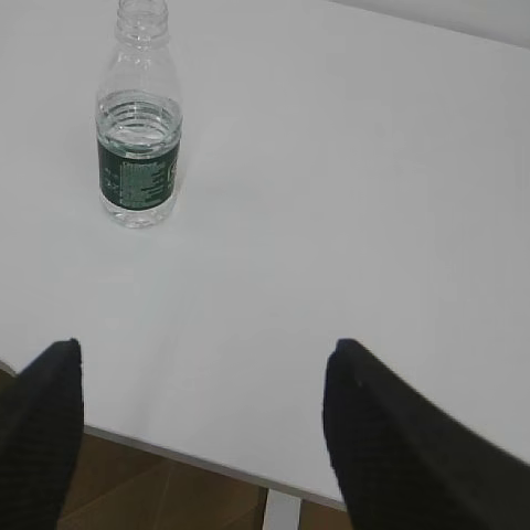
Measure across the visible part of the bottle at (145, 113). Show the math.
Physical size: about 5.7 cm
Edges: (96, 113), (181, 113)
Size in the image = 181 - 96 = 85 px
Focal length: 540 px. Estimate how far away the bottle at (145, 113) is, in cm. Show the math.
Distance = focal length * physical size / size in the image = 540 * 5.7 / 85 = 36.2 cm
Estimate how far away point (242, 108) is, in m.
0.540
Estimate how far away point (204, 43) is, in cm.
59.7
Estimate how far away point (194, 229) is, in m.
0.441
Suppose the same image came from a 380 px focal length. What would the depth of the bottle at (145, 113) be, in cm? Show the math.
Distance = focal length * physical size / size in the image = 380 * 5.7 / 85 = 25.5 cm
